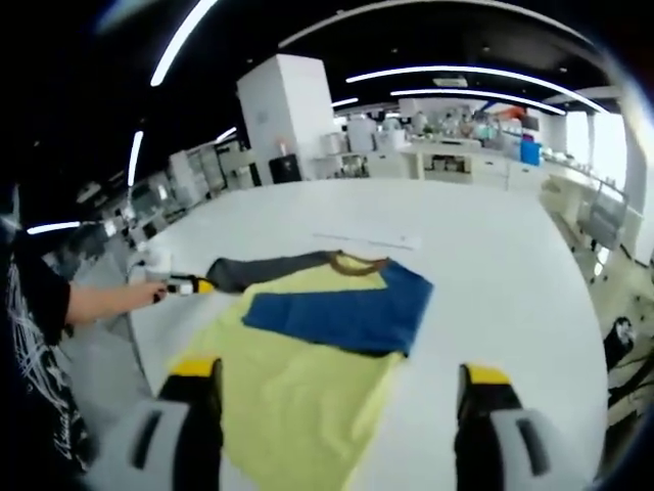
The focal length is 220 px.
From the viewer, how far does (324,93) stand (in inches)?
99.46

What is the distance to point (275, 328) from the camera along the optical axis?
0.34 m

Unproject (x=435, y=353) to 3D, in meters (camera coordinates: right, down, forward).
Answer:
(0.133, 0.120, 0.250)

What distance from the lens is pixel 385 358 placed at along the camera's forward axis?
0.26 meters

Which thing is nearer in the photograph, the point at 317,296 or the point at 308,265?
the point at 317,296

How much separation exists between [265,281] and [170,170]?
5701 mm

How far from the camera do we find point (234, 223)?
0.89 metres

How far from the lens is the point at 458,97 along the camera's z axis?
13.452ft

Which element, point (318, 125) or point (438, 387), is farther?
point (318, 125)

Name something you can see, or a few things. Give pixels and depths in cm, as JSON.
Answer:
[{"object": "white table", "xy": [501, 287], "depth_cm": 30.8}, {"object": "yellow shirt", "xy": [297, 389], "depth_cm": 24.3}, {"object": "thin flat white sheet", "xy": [369, 239], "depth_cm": 53.1}]

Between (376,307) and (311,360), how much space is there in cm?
13.4

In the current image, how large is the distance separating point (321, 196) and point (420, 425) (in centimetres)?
90.7

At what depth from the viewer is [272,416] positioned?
21.2 centimetres

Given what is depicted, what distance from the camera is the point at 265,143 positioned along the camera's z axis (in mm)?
2593

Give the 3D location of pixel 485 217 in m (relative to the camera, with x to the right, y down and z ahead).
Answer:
(0.454, -0.141, 0.530)

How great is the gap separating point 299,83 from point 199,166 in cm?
391.2

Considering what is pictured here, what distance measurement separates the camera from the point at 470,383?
0.07 metres

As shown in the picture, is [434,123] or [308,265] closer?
[308,265]
